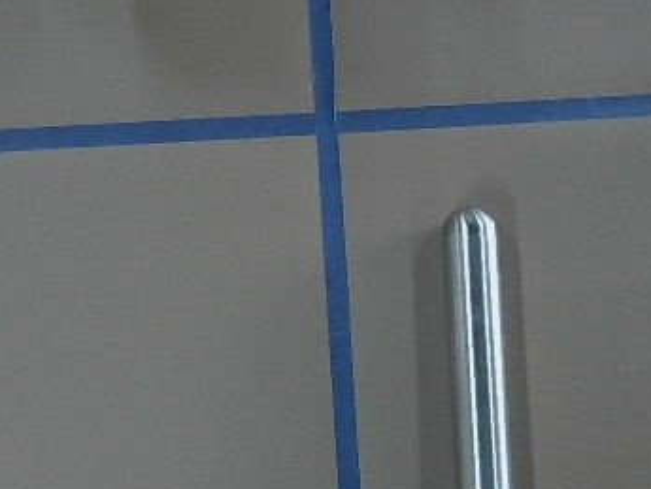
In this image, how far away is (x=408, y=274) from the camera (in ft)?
1.26

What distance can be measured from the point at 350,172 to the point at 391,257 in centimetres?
4.2

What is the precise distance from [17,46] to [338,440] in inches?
8.66

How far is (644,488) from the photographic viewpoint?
384mm

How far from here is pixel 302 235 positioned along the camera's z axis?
0.38 metres

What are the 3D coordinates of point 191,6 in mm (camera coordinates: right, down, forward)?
(-58, -104, 386)

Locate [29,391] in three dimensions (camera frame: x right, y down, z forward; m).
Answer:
(-0.127, 0.063, 0.381)

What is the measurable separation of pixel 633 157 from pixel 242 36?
18.1cm

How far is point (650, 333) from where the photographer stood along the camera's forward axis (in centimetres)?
38.5

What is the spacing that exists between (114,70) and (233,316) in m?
0.12

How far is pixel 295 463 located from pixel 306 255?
9.0 cm

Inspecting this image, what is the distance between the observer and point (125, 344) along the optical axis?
0.38 m

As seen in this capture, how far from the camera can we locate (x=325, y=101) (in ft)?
1.26

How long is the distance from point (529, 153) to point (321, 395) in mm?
140

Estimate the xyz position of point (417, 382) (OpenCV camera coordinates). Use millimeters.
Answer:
(41, 60, 383)

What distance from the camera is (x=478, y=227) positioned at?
36.9 cm

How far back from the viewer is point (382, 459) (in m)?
0.38

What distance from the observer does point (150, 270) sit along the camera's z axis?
0.38 m
